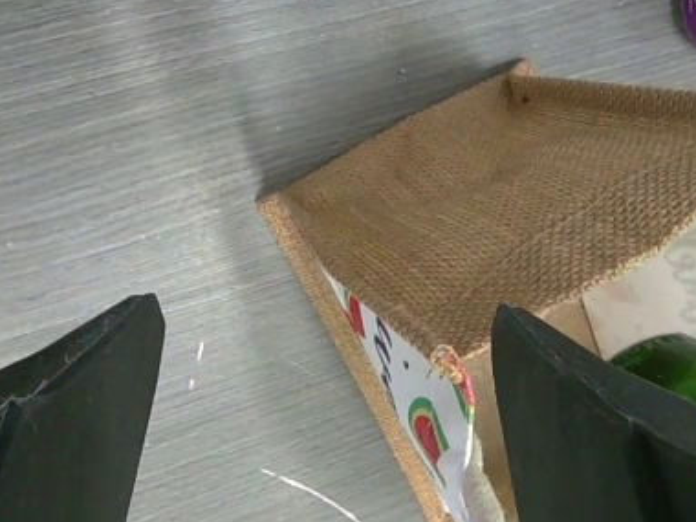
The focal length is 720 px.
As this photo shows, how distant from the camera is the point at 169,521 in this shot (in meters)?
0.352

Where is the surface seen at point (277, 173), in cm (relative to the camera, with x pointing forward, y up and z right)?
(31.2, 3.8, -3.1)

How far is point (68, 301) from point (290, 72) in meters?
0.134

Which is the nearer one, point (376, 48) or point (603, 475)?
point (603, 475)

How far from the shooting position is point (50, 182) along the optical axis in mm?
282

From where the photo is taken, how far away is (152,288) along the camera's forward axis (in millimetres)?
310

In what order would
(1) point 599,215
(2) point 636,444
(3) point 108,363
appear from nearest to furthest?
1. (2) point 636,444
2. (3) point 108,363
3. (1) point 599,215

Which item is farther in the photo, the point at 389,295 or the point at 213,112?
the point at 213,112

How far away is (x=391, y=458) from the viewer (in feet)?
1.263

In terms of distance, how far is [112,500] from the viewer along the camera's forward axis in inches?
4.73

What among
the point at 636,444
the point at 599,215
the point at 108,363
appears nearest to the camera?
the point at 636,444

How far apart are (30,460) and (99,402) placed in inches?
1.02

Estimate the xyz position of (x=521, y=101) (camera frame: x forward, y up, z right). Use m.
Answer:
(0.304, 0.068, 0.074)

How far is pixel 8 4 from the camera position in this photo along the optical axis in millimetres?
256

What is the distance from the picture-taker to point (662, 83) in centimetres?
36.3

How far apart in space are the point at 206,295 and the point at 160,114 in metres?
0.083

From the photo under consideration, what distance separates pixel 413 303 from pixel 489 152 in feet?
0.299

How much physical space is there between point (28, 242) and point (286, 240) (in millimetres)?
106

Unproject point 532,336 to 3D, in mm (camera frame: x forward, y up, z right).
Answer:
(124, -13, 31)

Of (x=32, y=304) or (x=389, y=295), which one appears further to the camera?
(x=32, y=304)

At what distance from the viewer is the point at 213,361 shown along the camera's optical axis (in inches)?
13.05

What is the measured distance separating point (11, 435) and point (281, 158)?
0.778 ft

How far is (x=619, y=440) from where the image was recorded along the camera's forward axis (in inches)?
3.36
